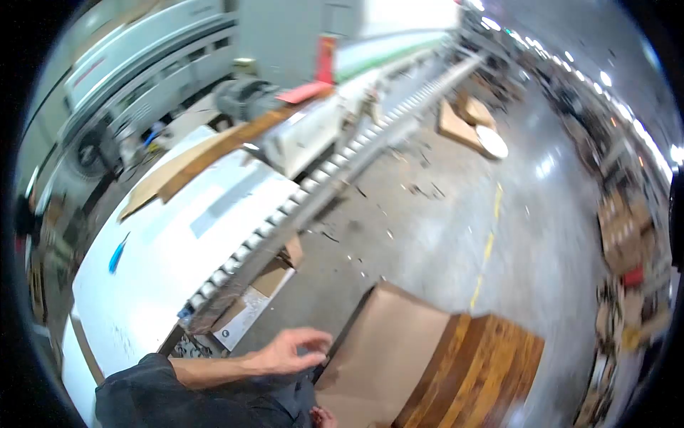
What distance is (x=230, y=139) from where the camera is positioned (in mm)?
644

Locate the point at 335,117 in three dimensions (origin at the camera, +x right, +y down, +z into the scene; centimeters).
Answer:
(-8.0, -49.1, 102.6)

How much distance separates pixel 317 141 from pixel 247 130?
1.270 ft

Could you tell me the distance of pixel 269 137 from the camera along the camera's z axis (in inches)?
28.00

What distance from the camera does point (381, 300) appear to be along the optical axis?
1.21 metres

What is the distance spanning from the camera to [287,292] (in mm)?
1235

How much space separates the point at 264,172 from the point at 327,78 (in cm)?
48.1

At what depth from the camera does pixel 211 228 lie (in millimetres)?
594

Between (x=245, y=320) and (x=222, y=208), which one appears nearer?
(x=222, y=208)

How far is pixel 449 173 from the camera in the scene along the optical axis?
1988 mm

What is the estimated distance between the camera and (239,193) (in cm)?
67.8

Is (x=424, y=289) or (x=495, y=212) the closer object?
(x=424, y=289)

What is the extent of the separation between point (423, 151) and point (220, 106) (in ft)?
5.99

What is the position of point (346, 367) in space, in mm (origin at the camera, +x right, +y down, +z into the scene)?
(-29, 809, 974)

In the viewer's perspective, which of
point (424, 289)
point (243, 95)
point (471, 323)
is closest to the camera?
point (243, 95)

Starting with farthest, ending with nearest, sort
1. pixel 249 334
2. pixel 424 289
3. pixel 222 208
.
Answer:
pixel 424 289, pixel 249 334, pixel 222 208

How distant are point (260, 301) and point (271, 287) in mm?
102

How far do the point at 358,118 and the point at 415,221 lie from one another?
2.886 feet

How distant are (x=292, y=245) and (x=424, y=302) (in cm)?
85.3

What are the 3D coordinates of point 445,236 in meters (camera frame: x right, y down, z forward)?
(0.729, 0.162, 1.612)

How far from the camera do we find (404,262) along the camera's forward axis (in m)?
1.46

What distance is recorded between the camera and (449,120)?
2.33 m
